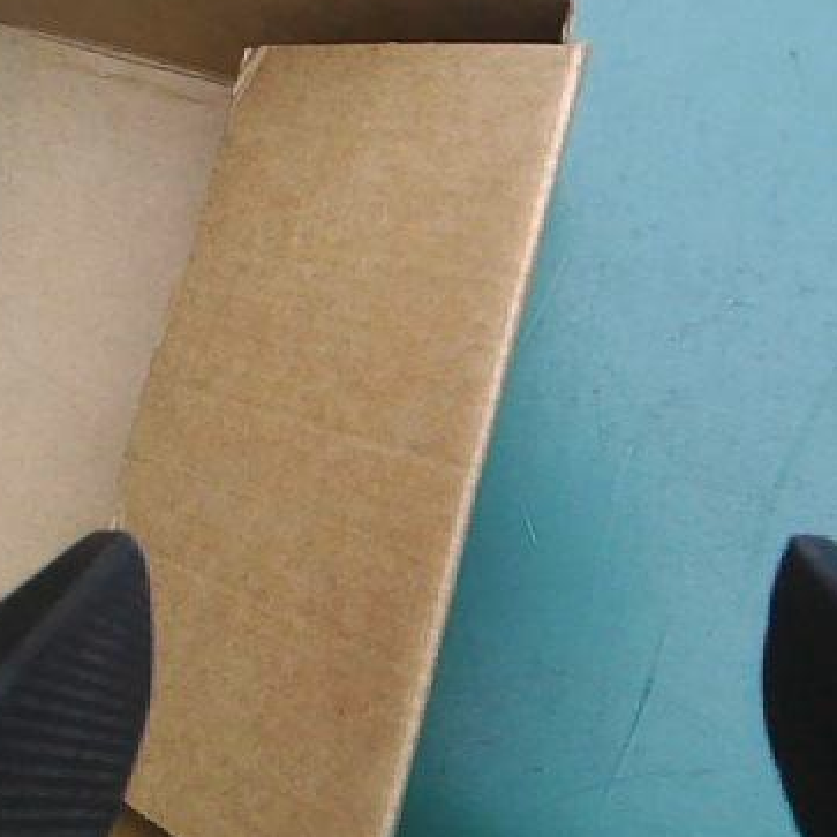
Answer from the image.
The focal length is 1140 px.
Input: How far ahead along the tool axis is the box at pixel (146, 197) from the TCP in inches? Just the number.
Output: 8.7
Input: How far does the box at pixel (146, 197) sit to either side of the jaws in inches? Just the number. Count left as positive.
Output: 3.5
